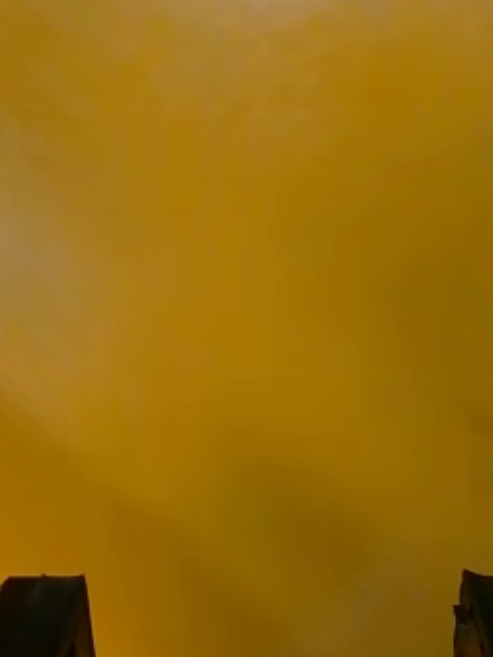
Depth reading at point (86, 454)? about 20.2 centimeters
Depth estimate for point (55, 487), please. about 20.7 centimeters
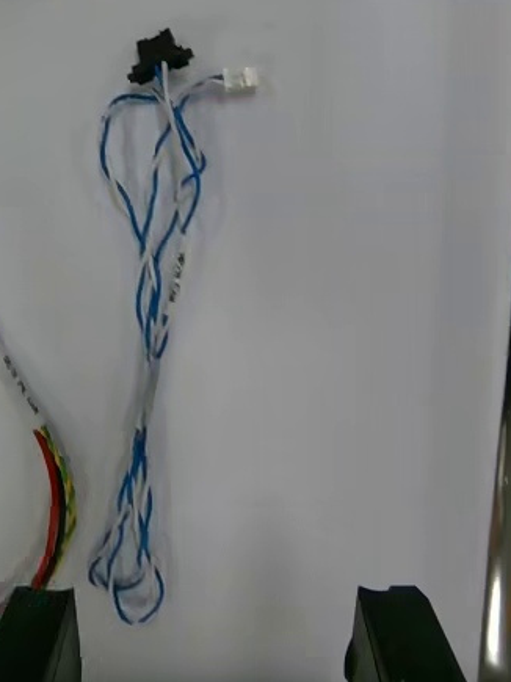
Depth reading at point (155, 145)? about 14.6 centimeters
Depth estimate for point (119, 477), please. about 16.6 centimeters
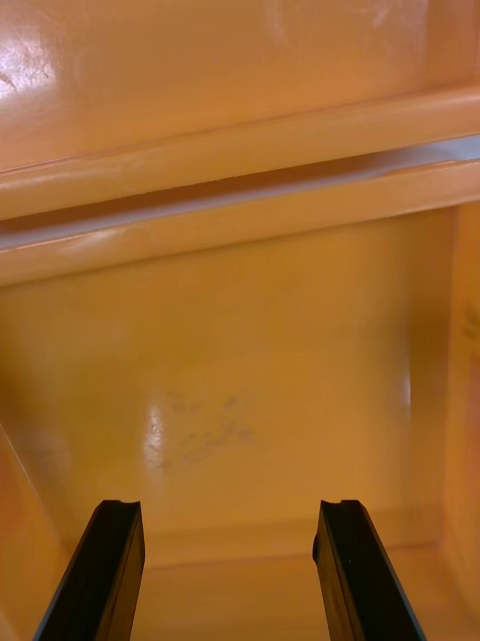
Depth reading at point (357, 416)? about 26.0 centimeters
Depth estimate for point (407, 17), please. about 17.5 centimeters
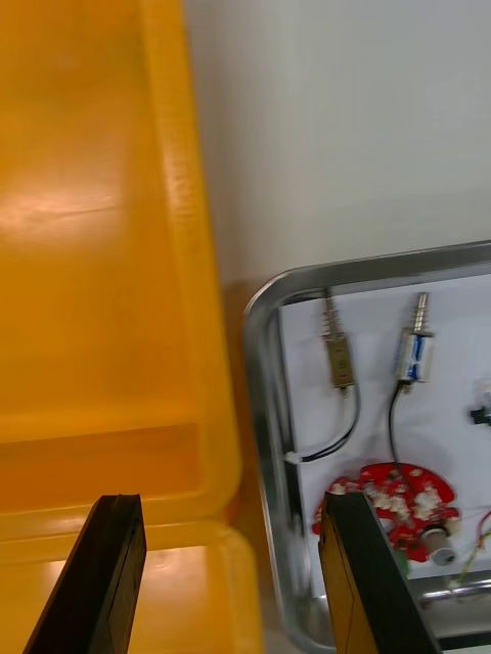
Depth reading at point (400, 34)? about 21.5 centimeters
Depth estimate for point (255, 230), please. about 23.3 centimeters
